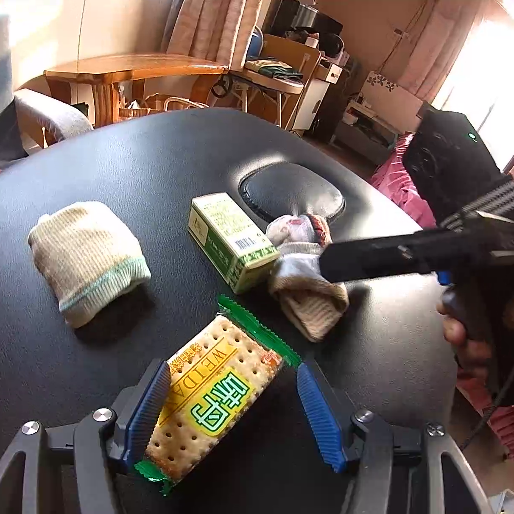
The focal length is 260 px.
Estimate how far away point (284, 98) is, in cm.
136.8
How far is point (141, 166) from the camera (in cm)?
24.7
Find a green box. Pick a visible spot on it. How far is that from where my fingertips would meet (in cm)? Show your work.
Where the fingertips would meet: pixel (233, 362), depth ≈ 13.1 cm
Green box: pixel (231, 240), depth ≈ 17.0 cm
Ahead = object depth − fingertip depth = 17.0 − 13.1 = 3.9 cm
Right of the fingertips ≈ -0.1 cm
Down from the fingertips ≈ -7.0 cm
Distance = √(ahead² + right² + down²) = √(3.9² + (-0.1)² + (-7.0)²) = 8.0 cm
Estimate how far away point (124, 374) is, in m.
0.136
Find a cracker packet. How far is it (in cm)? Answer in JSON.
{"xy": [212, 399], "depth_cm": 12.0}
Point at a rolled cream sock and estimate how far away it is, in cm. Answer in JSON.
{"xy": [86, 258], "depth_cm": 13.0}
